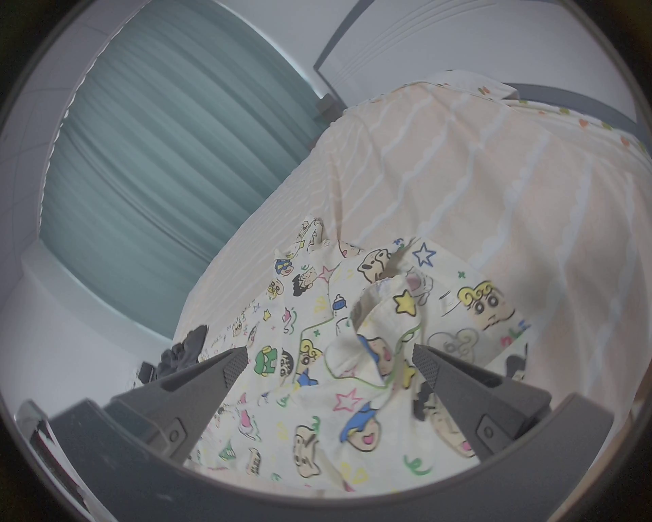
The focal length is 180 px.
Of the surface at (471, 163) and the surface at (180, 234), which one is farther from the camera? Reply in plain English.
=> Between the surface at (180, 234) and the surface at (471, 163), the more distant from the lens is the surface at (180, 234).
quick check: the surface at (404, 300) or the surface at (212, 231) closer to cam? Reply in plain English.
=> Of the surface at (404, 300) and the surface at (212, 231), the shallower in depth is the surface at (404, 300).
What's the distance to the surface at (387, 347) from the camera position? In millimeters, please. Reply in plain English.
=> The depth of the surface at (387, 347) is 128 millimeters.
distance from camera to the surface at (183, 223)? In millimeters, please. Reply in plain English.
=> The depth of the surface at (183, 223) is 1330 millimeters.
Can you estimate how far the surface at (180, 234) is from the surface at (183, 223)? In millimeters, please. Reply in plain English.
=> The surface at (183, 223) and the surface at (180, 234) sit about 119 millimeters from each other.
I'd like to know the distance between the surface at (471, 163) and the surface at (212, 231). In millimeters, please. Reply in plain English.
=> The estimated distance from the surface at (212, 231) to the surface at (471, 163) is 1813 millimeters.
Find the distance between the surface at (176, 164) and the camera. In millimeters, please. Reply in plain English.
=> The z-distance from the camera to the surface at (176, 164) is 1058 millimeters.
